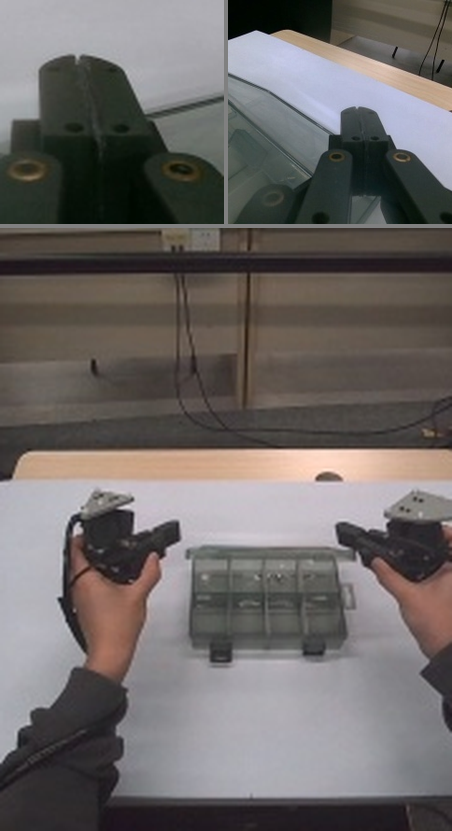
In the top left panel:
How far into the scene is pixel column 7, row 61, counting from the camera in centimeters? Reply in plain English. The camera is separated from pixel column 7, row 61 by 29.0 cm.
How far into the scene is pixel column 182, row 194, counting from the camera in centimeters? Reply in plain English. The camera is separated from pixel column 182, row 194 by 7.0 cm.
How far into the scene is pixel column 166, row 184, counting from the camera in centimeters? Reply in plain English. The camera is separated from pixel column 166, row 184 by 7.2 cm.
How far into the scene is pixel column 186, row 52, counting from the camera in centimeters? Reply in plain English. The camera is separated from pixel column 186, row 52 by 38.4 cm.
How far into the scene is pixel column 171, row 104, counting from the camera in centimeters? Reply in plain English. The camera is separated from pixel column 171, row 104 by 33.3 cm.
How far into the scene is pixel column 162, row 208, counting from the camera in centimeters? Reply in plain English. The camera is separated from pixel column 162, row 208 by 6.8 cm.
